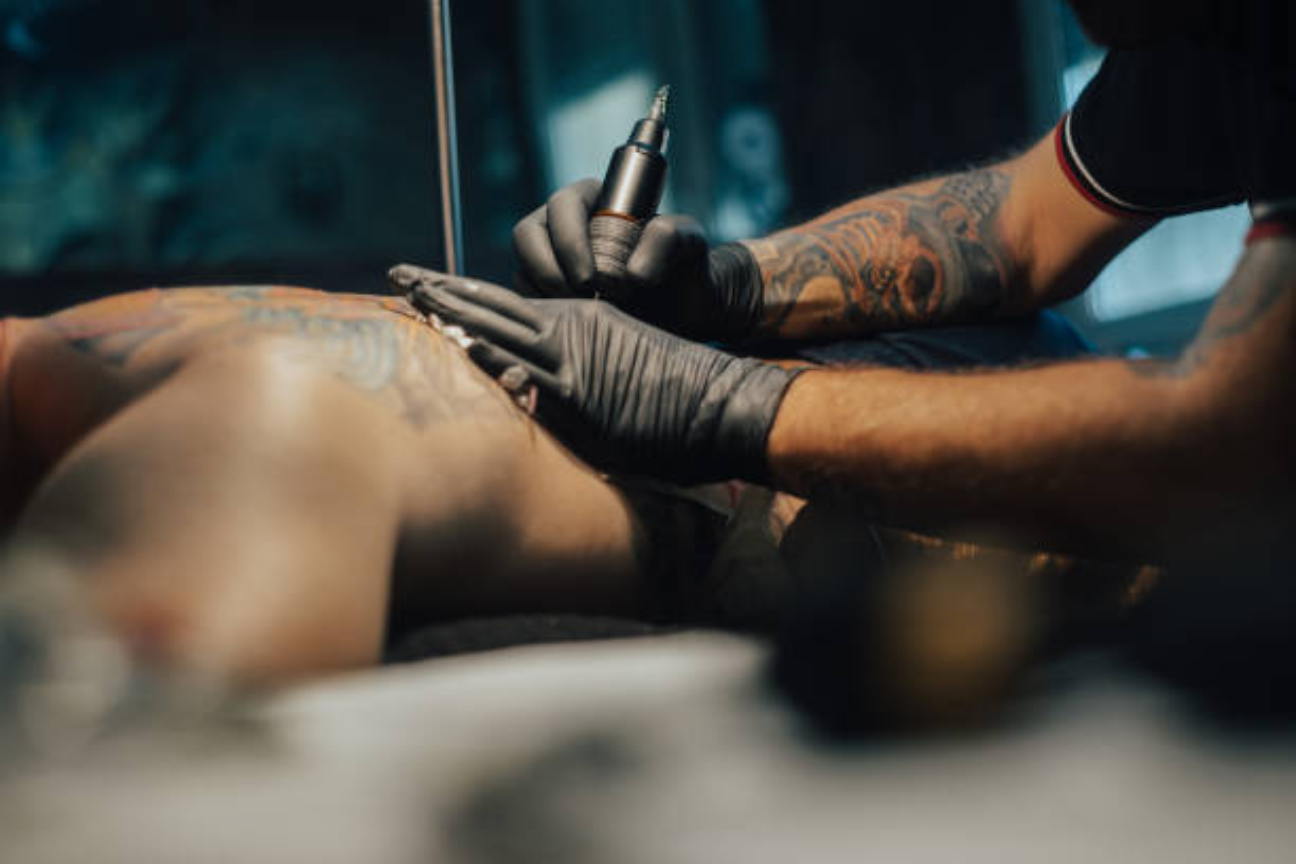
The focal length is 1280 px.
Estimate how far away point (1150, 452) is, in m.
0.569
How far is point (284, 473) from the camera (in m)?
0.504
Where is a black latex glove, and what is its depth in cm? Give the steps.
Pixel: (617, 380)
Edge pixels: (392, 278), (765, 443)
Apparent size = √((765 − 392)² + (443 − 278)²) = 408 px
Real size ≈ 20.1 cm
Distance = focal length × real size ÷ apparent size = 1280 × 20.1 ÷ 408 = 63.1 cm
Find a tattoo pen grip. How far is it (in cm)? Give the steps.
Pixel: (630, 193)
Edge pixels: (602, 289), (666, 87)
Apparent size = √((666 − 602)² + (289 − 87)²) = 212 px
Real size ≈ 12.0 cm
Distance = focal length × real size ÷ apparent size = 1280 × 12.0 ÷ 212 = 72.5 cm
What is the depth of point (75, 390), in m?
0.571
